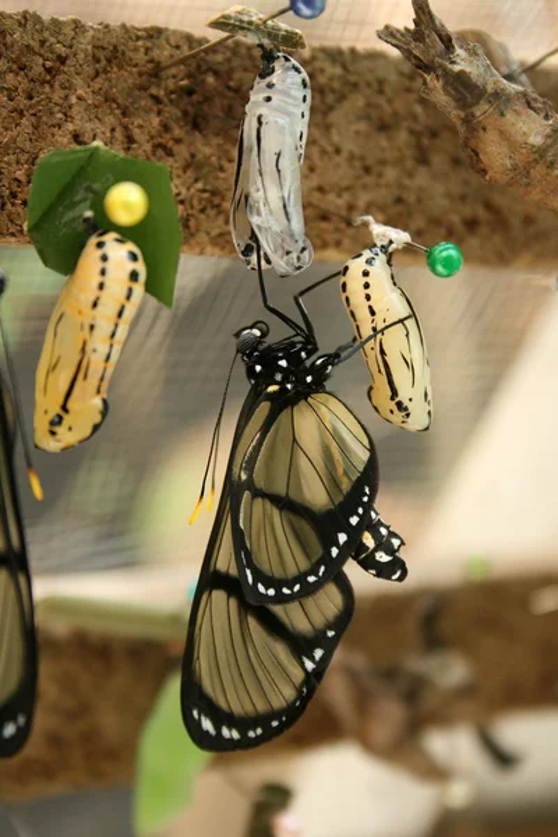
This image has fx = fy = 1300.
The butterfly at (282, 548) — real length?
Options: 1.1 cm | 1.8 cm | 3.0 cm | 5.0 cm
5.0 cm
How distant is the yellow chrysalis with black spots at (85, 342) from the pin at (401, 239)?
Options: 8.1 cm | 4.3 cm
4.3 cm
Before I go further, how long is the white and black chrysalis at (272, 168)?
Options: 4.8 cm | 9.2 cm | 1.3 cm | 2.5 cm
2.5 cm
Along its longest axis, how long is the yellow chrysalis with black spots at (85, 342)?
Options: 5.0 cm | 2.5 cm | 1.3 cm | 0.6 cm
2.5 cm
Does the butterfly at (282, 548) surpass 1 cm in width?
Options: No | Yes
Yes
